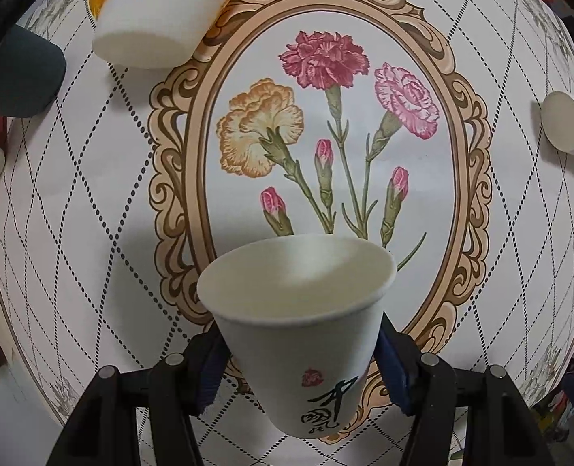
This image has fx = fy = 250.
- Measured from the camera, is the point at x=325, y=196 farther than the paper cup at pixel x=298, y=326?
- yes
- How far away does the point at x=194, y=142 sit from the point where this was shot (mm)? A rough figure will do.
- 125 mm
- Camera-wise, the point at x=171, y=54 or the point at x=138, y=324, which is closer?
- the point at x=171, y=54
